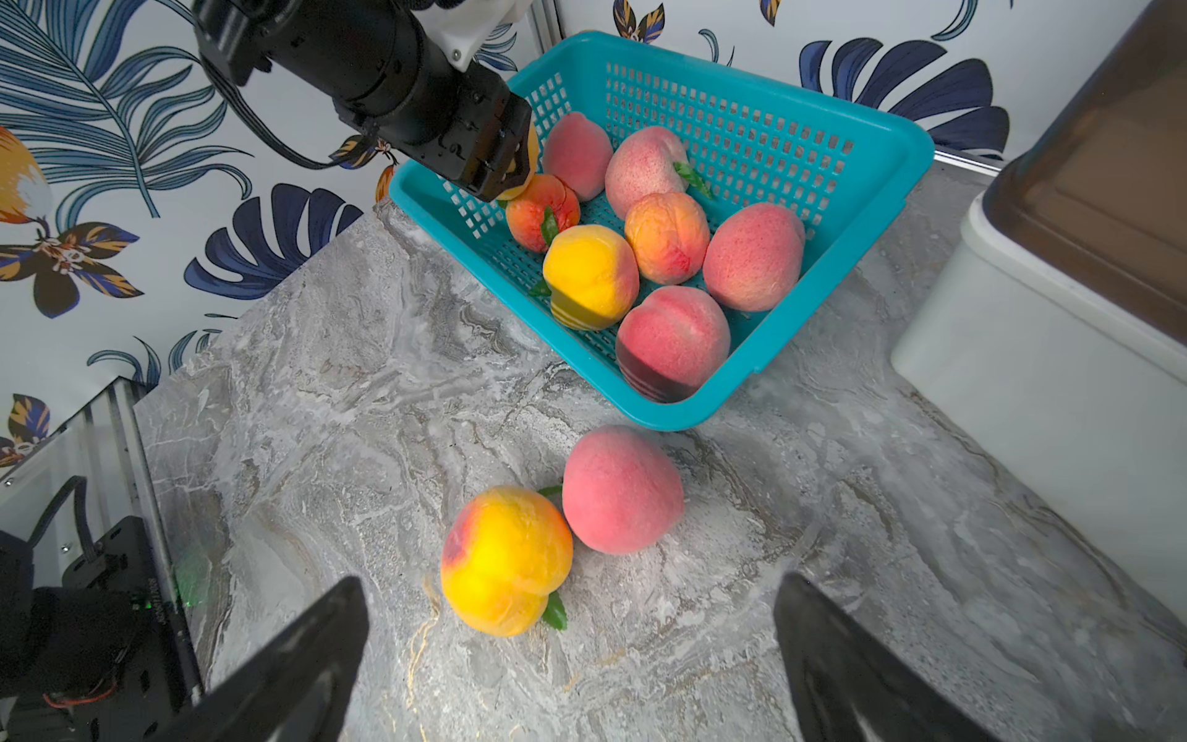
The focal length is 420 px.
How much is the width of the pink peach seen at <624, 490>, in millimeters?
Best guess: 71mm.
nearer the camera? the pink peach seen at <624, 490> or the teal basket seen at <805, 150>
Going with the pink peach.
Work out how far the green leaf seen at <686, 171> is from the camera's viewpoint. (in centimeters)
37.8cm, roughly.
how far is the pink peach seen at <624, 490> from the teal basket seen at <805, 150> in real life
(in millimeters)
Around 279mm.
